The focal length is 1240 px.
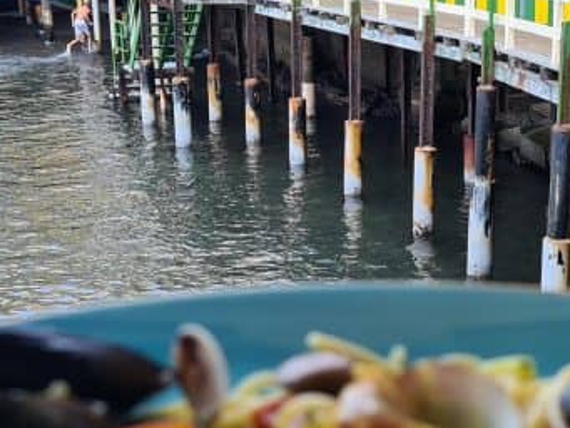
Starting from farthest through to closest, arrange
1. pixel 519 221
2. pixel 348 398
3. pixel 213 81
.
pixel 213 81
pixel 519 221
pixel 348 398

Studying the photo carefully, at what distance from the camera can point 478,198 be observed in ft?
52.7

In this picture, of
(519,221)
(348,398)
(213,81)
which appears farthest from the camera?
(213,81)

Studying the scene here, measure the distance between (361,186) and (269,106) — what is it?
33.4ft

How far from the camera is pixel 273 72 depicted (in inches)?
1342

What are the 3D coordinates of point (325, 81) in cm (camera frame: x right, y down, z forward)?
(111, -354, 3359)

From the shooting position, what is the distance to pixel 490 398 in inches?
80.1

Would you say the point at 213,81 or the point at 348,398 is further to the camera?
the point at 213,81

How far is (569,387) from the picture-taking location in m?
2.18

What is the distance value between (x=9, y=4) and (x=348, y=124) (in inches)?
1665

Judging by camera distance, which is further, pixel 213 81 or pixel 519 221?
pixel 213 81

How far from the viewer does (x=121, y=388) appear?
89.8 inches

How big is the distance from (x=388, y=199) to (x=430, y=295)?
19.1 meters

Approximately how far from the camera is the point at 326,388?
2.22m

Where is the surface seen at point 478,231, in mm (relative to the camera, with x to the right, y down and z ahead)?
(2538, 223, 16088)

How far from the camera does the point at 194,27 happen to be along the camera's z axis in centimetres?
2782

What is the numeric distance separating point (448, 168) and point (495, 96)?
23.5ft

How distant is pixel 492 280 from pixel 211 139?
12130 millimetres

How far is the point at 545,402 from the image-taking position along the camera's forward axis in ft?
7.09

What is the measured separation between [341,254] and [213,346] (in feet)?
52.9

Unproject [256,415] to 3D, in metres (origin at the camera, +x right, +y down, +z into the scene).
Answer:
(-0.05, 0.36, 2.21)

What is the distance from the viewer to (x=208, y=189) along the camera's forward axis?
2286 centimetres
